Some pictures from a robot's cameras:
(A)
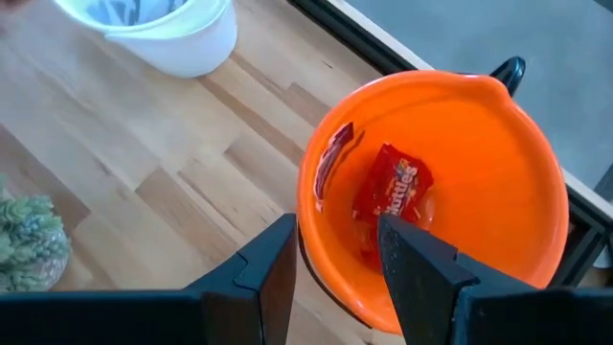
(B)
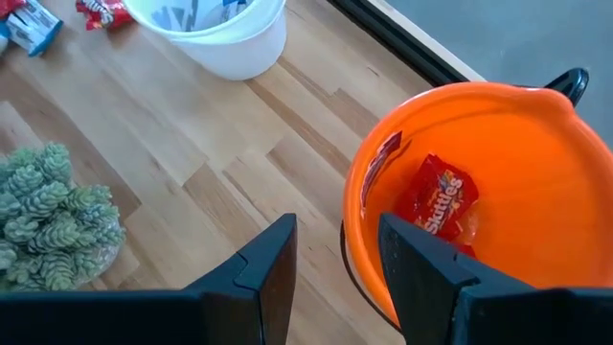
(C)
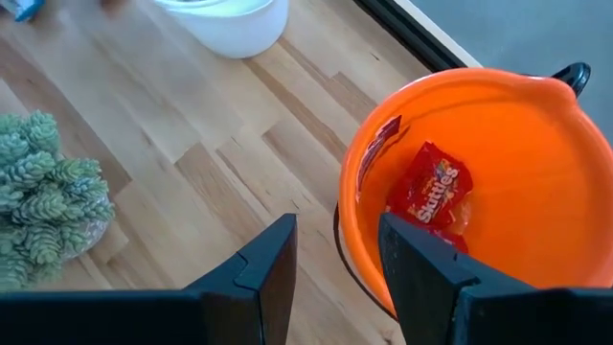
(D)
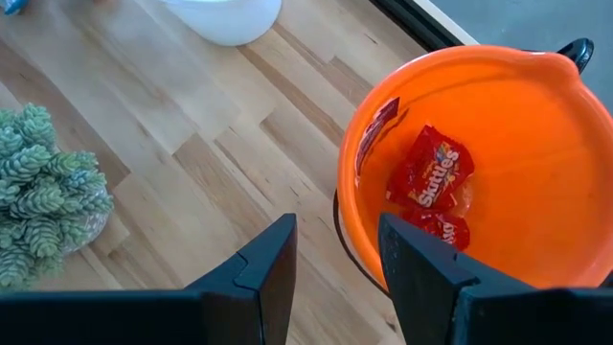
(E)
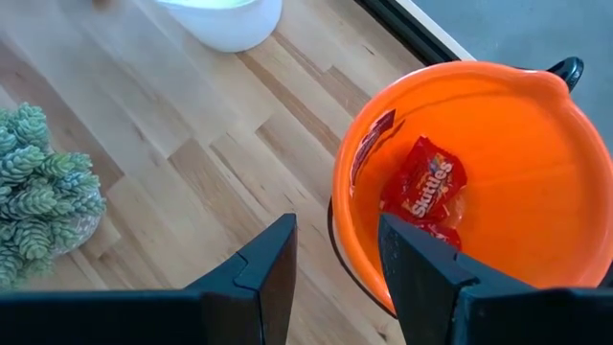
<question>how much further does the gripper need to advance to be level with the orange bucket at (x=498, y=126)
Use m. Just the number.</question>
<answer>0.130</answer>
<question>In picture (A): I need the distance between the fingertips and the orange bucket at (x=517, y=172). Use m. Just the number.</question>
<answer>0.172</answer>
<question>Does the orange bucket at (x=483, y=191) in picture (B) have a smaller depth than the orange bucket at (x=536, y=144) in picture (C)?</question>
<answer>no</answer>
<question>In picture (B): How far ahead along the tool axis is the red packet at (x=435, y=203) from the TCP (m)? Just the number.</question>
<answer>0.169</answer>
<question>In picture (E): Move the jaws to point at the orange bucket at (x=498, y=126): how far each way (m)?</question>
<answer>right by 0.127 and up by 0.008</answer>
